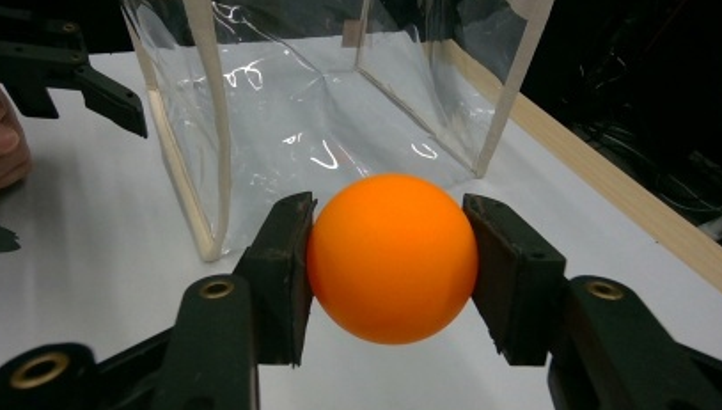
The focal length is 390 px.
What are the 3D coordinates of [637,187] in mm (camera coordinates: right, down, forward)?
(300, -19, 420)

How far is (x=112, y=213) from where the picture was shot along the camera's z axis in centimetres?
26.0

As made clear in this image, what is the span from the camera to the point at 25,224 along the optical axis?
243mm

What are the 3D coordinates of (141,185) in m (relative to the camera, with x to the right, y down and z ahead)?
(-0.163, -0.014, 0.281)

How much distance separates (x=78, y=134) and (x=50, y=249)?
11.5 centimetres

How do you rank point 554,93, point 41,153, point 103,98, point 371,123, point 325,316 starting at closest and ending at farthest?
point 103,98, point 325,316, point 41,153, point 371,123, point 554,93

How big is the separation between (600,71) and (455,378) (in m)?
1.802

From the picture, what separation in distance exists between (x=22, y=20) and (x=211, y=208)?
0.144 metres

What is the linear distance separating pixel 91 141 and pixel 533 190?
1.241ft

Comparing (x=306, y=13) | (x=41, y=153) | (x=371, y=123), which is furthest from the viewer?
(x=306, y=13)

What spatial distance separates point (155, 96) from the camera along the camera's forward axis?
1.126ft

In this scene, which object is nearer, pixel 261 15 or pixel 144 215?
pixel 144 215

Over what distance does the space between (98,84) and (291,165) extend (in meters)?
0.151

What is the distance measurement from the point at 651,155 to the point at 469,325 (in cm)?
164.8

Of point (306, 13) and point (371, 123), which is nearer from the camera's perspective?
point (371, 123)

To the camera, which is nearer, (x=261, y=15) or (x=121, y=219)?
(x=121, y=219)

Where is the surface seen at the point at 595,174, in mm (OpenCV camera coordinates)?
(255, -33, 421)

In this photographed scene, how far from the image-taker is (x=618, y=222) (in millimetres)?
342

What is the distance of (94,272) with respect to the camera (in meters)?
0.230

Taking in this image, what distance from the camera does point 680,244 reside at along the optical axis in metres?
0.367

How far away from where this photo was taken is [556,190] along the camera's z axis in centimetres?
35.9

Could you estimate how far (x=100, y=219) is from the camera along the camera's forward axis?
255mm

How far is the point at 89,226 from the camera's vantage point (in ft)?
0.821
